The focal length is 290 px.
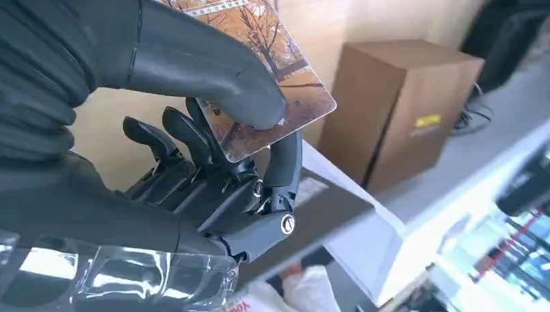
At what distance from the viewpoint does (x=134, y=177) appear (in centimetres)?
40.9

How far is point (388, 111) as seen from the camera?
431 mm

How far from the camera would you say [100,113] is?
1.125ft

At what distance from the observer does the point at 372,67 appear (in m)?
0.436

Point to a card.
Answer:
(284, 79)

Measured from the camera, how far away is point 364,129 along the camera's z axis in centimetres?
47.7

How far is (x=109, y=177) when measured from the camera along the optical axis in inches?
15.48

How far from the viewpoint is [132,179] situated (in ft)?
1.341

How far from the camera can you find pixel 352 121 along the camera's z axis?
1.624 ft
